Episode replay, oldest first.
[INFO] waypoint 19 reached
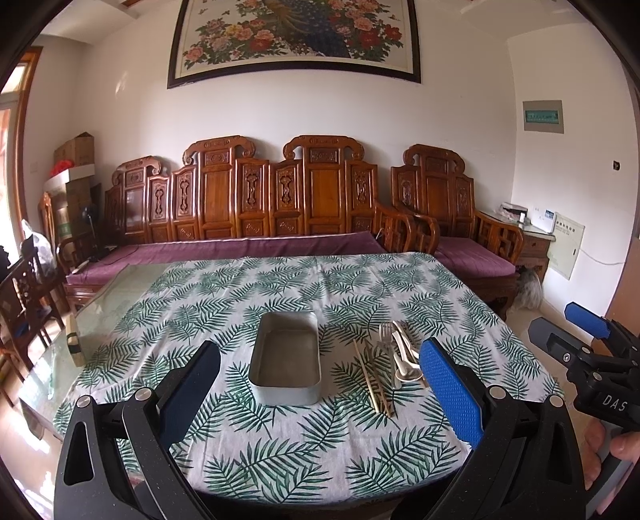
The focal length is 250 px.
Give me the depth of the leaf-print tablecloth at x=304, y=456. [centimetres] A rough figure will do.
29 centimetres
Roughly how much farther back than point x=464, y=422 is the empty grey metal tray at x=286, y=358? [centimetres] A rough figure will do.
41 centimetres
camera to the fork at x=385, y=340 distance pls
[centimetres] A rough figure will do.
51 centimetres
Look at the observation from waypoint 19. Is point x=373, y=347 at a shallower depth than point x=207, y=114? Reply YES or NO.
YES
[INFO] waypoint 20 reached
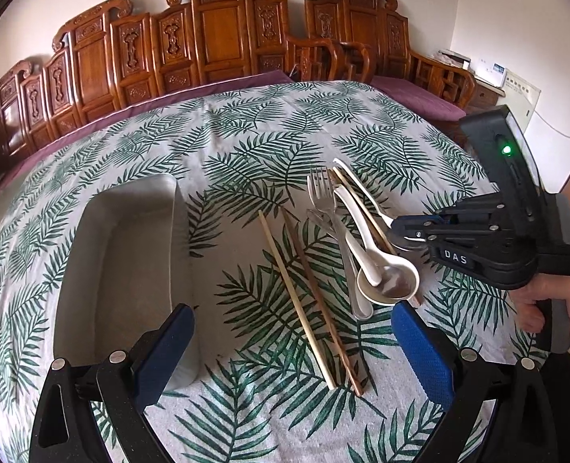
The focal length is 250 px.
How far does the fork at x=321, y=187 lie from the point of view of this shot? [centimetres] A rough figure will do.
30 centimetres
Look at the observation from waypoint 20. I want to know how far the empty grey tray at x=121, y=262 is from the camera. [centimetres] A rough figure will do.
23 centimetres
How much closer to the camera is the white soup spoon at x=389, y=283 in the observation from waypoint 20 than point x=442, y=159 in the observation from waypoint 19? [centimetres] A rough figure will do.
128 centimetres
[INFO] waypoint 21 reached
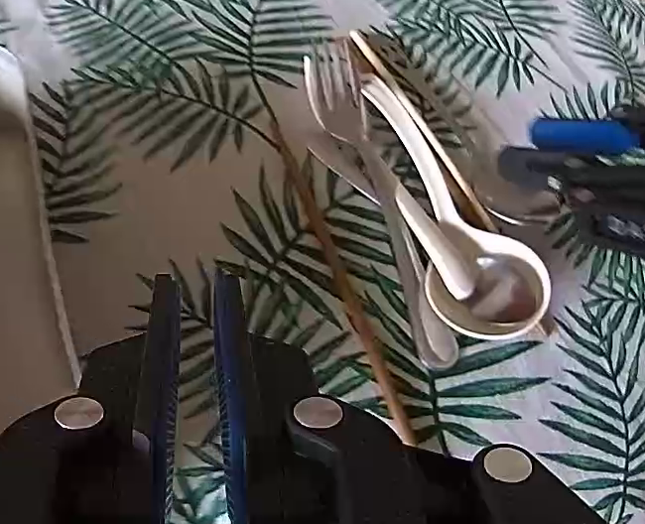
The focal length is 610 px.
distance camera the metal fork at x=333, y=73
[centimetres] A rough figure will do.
34 centimetres
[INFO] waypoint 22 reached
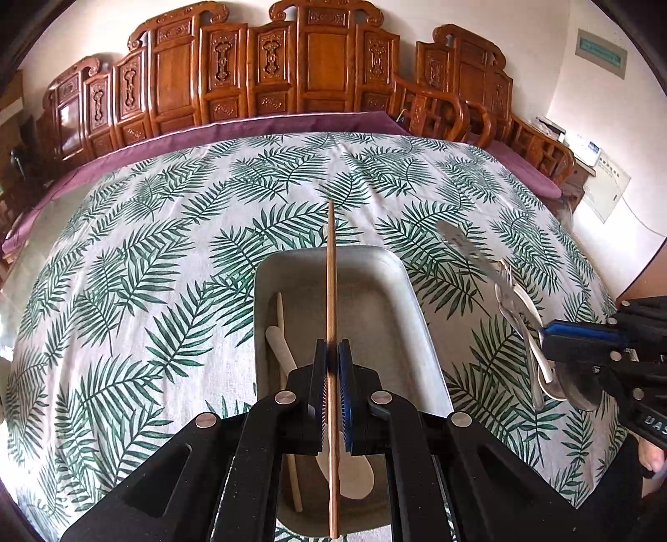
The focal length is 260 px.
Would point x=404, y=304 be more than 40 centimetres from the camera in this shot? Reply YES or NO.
NO
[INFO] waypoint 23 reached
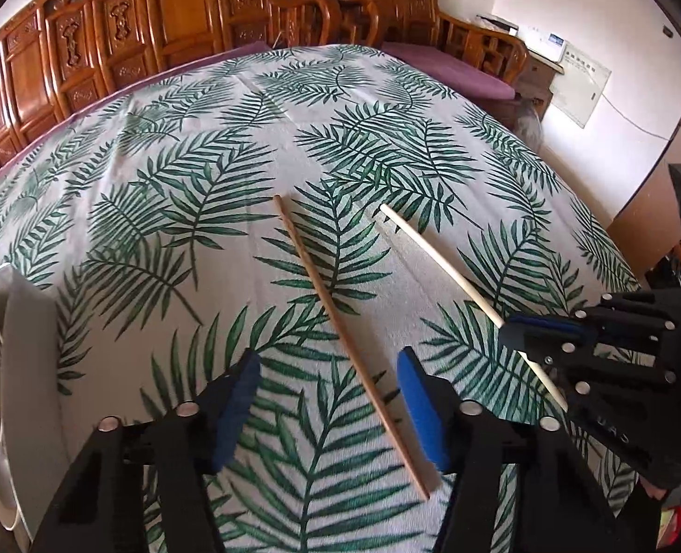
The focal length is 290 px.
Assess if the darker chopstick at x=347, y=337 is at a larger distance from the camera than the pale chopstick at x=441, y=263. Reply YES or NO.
NO
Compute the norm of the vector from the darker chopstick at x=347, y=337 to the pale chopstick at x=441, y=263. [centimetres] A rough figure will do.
8 centimetres
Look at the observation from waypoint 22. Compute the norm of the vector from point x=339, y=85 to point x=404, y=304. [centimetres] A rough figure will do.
115 centimetres
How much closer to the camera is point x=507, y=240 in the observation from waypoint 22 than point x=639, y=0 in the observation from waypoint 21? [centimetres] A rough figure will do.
14 centimetres
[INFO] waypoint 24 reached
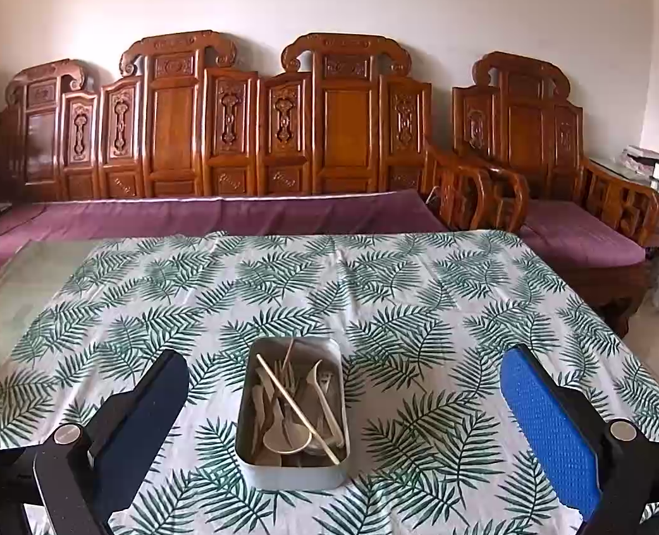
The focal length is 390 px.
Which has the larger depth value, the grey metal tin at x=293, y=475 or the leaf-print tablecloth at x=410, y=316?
the leaf-print tablecloth
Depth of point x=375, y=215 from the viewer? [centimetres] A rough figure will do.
133 centimetres
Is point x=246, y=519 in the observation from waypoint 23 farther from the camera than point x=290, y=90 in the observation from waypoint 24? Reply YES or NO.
NO
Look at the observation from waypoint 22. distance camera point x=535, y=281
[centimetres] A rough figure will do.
29 centimetres
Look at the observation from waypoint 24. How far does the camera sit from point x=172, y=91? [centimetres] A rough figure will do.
137 centimetres
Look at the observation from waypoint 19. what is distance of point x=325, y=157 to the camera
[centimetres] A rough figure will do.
145 centimetres
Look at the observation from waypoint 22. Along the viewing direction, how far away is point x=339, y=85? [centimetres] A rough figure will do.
91 centimetres
